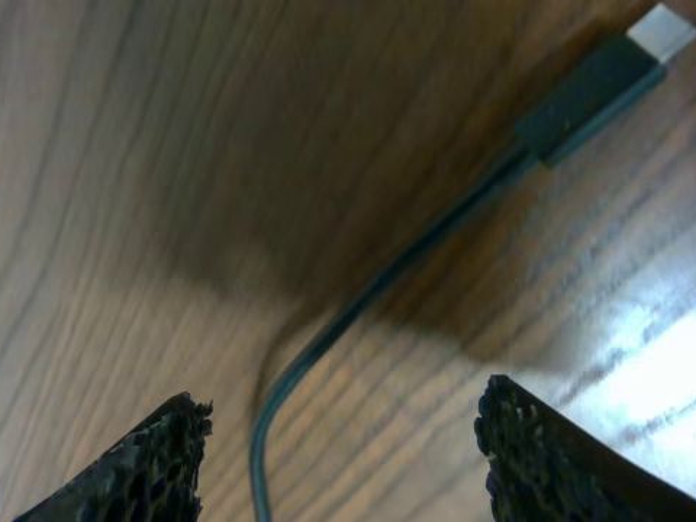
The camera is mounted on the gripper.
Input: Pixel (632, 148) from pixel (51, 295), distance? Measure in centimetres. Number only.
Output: 16.2
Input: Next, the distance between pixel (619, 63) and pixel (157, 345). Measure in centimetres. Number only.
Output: 13.3
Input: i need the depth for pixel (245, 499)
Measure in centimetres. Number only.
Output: 14.9
